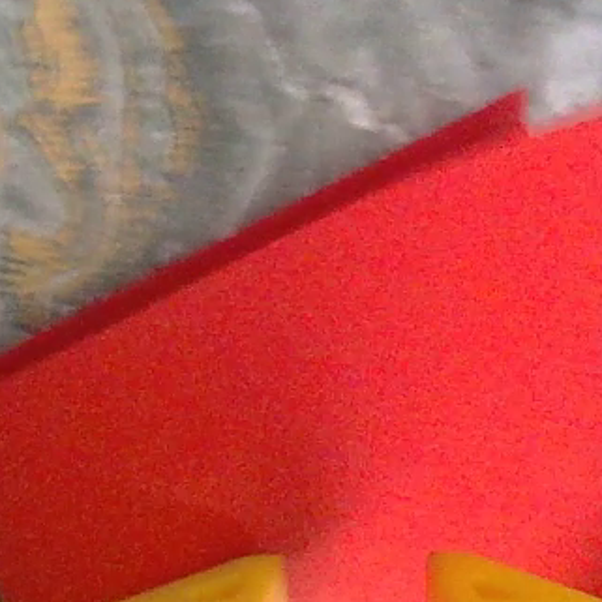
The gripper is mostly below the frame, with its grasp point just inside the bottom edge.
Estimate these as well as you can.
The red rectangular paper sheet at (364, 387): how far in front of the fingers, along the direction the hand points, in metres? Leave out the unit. 0.008
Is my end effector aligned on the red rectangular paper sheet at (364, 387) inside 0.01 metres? No
